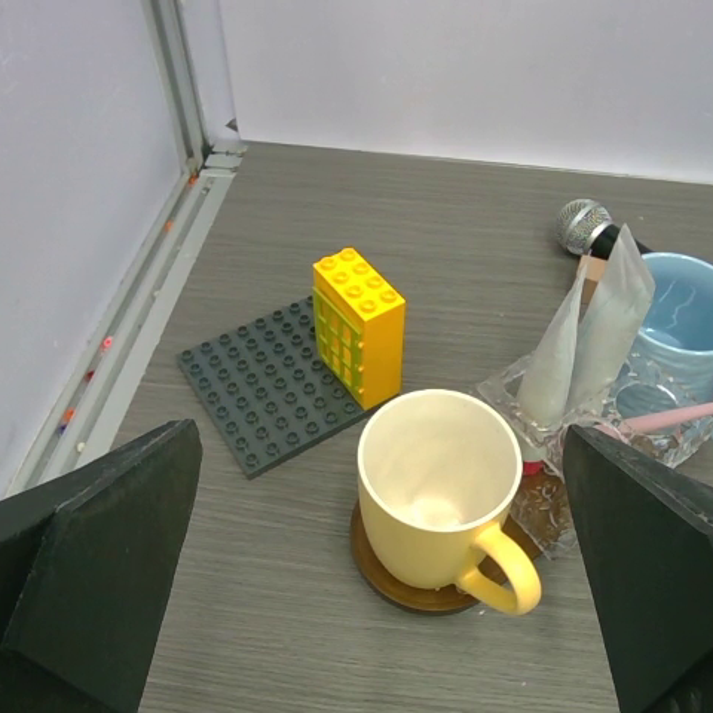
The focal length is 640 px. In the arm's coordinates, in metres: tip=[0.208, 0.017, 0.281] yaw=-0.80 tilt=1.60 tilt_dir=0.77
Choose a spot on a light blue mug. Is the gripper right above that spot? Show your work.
Light blue mug: pixel (689, 320)
Going straight down, the gripper lands: below the image
Error right in the image: about 0.223 m
Error up in the image: about 0.240 m
Image right, in the arm's axes = (cos(yaw), sin(yaw)) = (cos(-0.80), sin(-0.80)) = (0.697, -0.717)
Image up, in the arm's axes = (-sin(yaw), cos(yaw)) = (0.717, 0.697)
Move = error right * image right + error up * image up = 0.223 * (0.697, -0.717) + 0.240 * (0.717, 0.697) = (0.328, 0.007) m
Goal = tip + move = (0.208, 0.017) + (0.328, 0.007) = (0.536, 0.024) m
Distance to move = sqrt(0.328^2 + 0.007^2) = 0.328 m
Lined up (within 0.02 m)? 0.328 >= 0.02, so no
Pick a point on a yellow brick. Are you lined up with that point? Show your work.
Yellow brick: pixel (360, 324)
Going straight down, the gripper lands: below the image
Error right in the image: about -0.012 m
Error up in the image: about 0.203 m
Image right, in the arm's axes = (cos(yaw), sin(yaw)) = (cos(-0.80), sin(-0.80)) = (0.697, -0.717)
Image up, in the arm's axes = (-sin(yaw), cos(yaw)) = (0.717, 0.697)
Move = error right * image right + error up * image up = -0.012 * (0.697, -0.717) + 0.203 * (0.717, 0.697) = (0.137, 0.150) m
Goal = tip + move = (0.208, 0.017) + (0.137, 0.150) = (0.345, 0.167) m
Distance to move = sqrt(0.137^2 + 0.150^2) = 0.203 m
Lined up (within 0.02 m)? 0.203 >= 0.02, so no
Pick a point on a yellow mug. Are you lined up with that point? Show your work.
Yellow mug: pixel (437, 498)
Going straight down, the gripper lands: below the image
Error right in the image: about 0.038 m
Error up in the image: about 0.112 m
Image right, in the arm's axes = (cos(yaw), sin(yaw)) = (cos(-0.80), sin(-0.80)) = (0.697, -0.717)
Image up, in the arm's axes = (-sin(yaw), cos(yaw)) = (0.717, 0.697)
Move = error right * image right + error up * image up = 0.038 * (0.697, -0.717) + 0.112 * (0.717, 0.697) = (0.107, 0.051) m
Goal = tip + move = (0.208, 0.017) + (0.107, 0.051) = (0.315, 0.068) m
Distance to move = sqrt(0.107^2 + 0.051^2) = 0.119 m
Lined up (within 0.02 m)? 0.119 >= 0.02, so no
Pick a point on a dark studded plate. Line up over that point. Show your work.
Dark studded plate: pixel (259, 389)
Going straight down, the gripper lands: below the image
Error right in the image: about -0.089 m
Error up in the image: about 0.217 m
Image right, in the arm's axes = (cos(yaw), sin(yaw)) = (cos(-0.80), sin(-0.80)) = (0.697, -0.717)
Image up, in the arm's axes = (-sin(yaw), cos(yaw)) = (0.717, 0.697)
Move = error right * image right + error up * image up = -0.089 * (0.697, -0.717) + 0.217 * (0.717, 0.697) = (0.094, 0.215) m
Goal = tip + move = (0.208, 0.017) + (0.094, 0.215) = (0.302, 0.232) m
Distance to move = sqrt(0.094^2 + 0.215^2) = 0.235 m
Lined up to begin with (within 0.02 m)? 0.235 >= 0.02, so no
